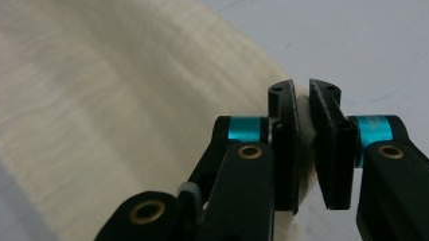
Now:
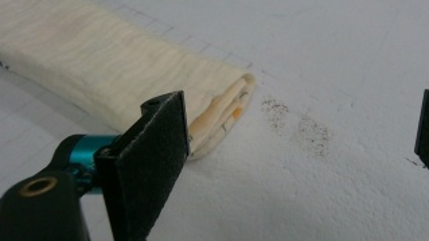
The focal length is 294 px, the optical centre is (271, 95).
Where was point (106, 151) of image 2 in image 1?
on the gripper
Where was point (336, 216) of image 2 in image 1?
out of view
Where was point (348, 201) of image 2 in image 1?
out of view
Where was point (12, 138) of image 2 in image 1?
out of view
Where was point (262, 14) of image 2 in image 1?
hidden
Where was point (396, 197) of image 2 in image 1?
out of view
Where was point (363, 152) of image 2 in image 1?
out of view
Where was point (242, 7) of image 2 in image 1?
[300, 75]
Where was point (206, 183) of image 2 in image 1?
out of view
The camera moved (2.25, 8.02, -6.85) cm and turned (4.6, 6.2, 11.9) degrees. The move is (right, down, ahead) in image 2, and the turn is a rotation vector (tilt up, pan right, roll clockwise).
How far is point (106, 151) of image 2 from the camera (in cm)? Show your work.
In image 1: it moves with the camera, so can't triangulate
Depth ≈ 6.4 cm
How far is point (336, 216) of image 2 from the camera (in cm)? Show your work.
In image 1: out of view, so can't triangulate
Depth ≈ 14.6 cm
